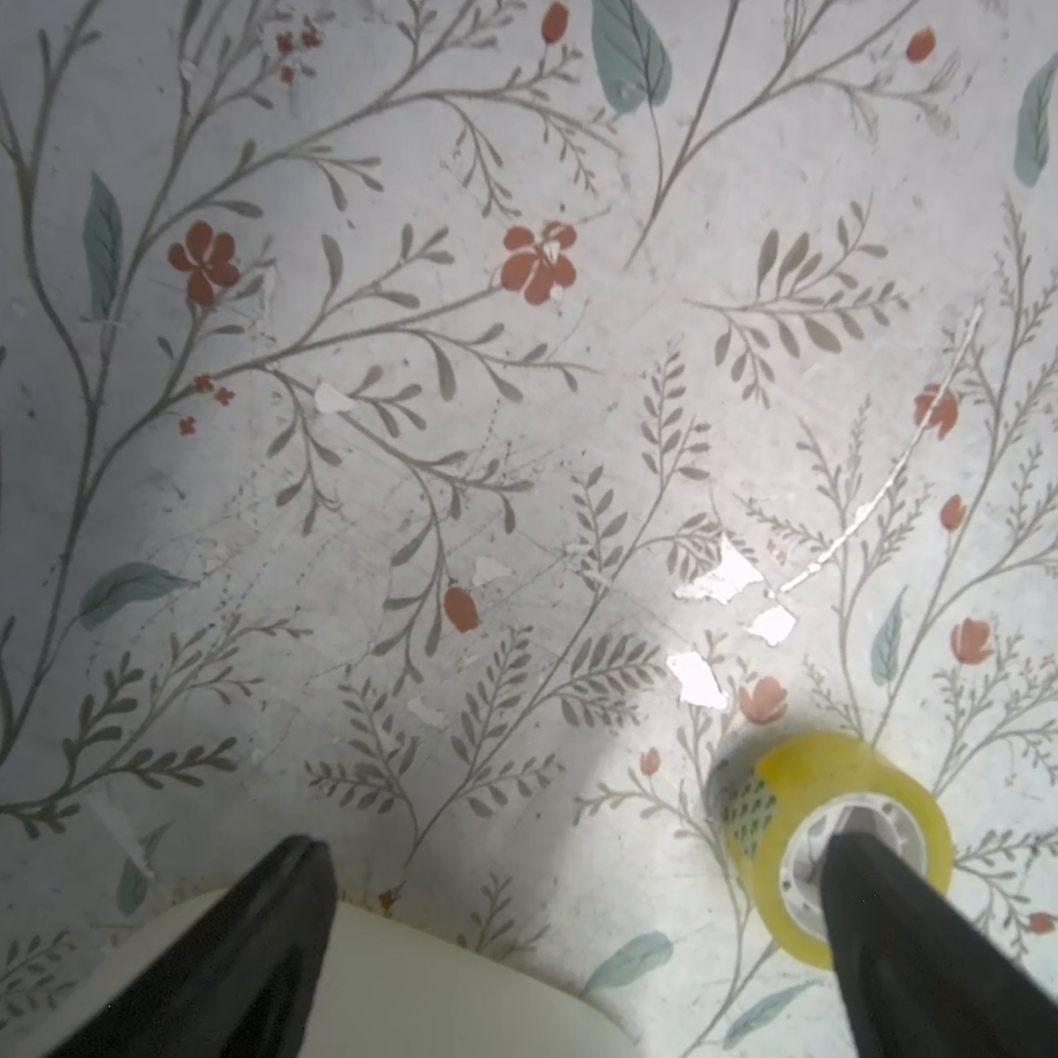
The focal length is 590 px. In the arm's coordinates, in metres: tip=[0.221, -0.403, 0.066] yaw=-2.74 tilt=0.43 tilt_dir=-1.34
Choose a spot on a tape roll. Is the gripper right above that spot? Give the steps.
Tape roll: pixel (809, 787)
Where the gripper would land: (554, 732)
Offset right in the picture ≈ 0.058 m
Offset up in the picture ≈ -0.007 m
Picture right, in the arm's axes = (cos(yaw), sin(yaw)) = (cos(-2.74), sin(-2.74)) = (-0.920, -0.391)
Picture up, in the arm's axes = (-sin(yaw), cos(yaw)) = (0.391, -0.920)
Move = offset right · picture right + offset up · picture up = 0.058 · (-0.920, -0.391) + (-0.007) · (0.391, -0.920) = (-0.056, -0.016) m
Target = tip + move = (0.221, -0.403) + (-0.056, -0.016) = (0.165, -0.419) m
Distance to move = √((-0.056)² + (-0.016)²) = 0.058 m
Lined up (within 0.02 m)? 0.058 ≥ 0.02, so no
